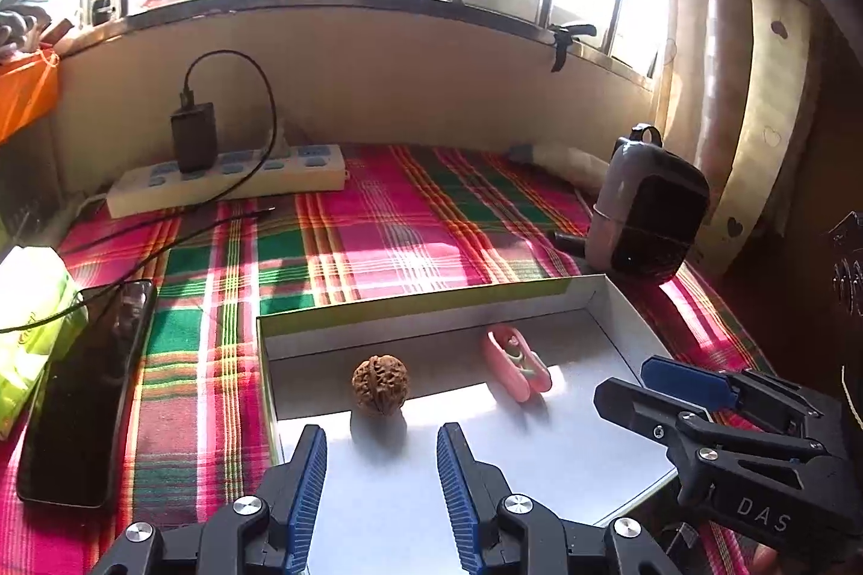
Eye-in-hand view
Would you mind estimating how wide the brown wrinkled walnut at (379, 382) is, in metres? That'd be about 0.027 metres.
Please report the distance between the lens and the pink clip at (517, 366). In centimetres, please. I'd estimate 20.1 centimetres.
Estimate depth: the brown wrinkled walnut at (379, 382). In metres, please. Maybe 0.173 metres.
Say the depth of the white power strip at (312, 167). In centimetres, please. I'd say 32.9 centimetres.
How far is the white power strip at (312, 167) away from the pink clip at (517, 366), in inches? Roughly 10.4 inches.
